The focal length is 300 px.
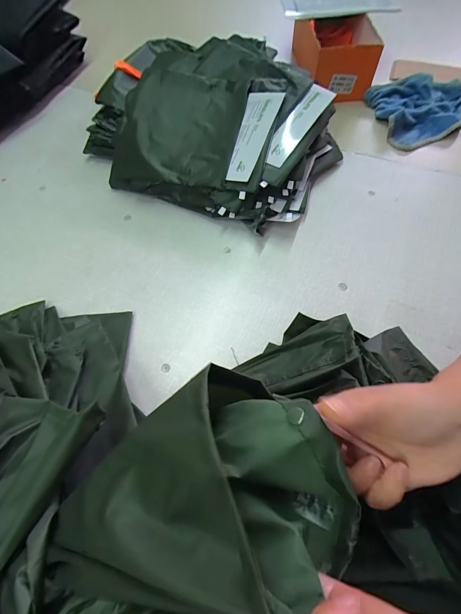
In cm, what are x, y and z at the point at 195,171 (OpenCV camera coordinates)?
(-6.7, -25.7, 57.9)

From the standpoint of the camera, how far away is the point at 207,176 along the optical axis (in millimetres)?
573

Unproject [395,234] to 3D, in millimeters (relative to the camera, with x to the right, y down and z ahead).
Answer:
(318, -140, 587)

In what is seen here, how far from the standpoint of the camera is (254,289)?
1.755 ft

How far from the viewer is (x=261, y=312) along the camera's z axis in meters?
0.515

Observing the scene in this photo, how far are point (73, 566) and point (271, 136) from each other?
0.648 m

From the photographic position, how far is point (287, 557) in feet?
0.540

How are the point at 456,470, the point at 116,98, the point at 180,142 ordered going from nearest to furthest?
1. the point at 456,470
2. the point at 180,142
3. the point at 116,98

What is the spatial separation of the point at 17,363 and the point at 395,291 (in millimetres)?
594

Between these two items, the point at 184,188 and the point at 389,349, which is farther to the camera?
the point at 184,188

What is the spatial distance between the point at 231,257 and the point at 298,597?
1.595ft

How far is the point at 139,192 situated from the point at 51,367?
381mm

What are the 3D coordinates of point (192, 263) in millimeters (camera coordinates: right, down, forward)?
(-71, -81, 565)

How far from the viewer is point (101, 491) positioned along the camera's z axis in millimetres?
237

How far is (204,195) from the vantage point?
0.584 metres

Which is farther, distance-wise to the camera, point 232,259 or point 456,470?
point 232,259

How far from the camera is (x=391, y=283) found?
53.1 cm

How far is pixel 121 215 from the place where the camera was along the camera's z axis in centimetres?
62.3

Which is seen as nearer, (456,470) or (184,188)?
(456,470)

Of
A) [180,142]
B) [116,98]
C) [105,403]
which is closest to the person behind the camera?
[105,403]

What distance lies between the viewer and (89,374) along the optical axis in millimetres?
430

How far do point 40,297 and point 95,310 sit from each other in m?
0.106

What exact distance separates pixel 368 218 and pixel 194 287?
37.9cm
